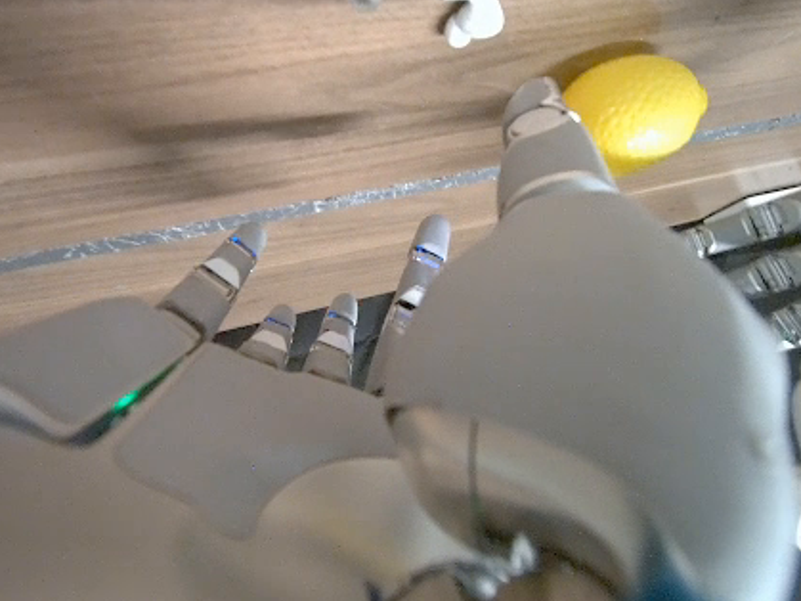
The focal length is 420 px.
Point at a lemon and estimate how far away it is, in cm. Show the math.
Pixel: (639, 98)
Edge pixels: (610, 59), (672, 152)
Span in pixels = sqrt((672 - 610)^2 + (152 - 59)^2) = 112 px
Real span: about 5.5 cm
Depth = focal length * real span / span in pixels = 420 * 5.5 / 112 = 20.6 cm
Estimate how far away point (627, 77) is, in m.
0.211
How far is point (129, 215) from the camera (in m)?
0.238
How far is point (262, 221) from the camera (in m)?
0.287
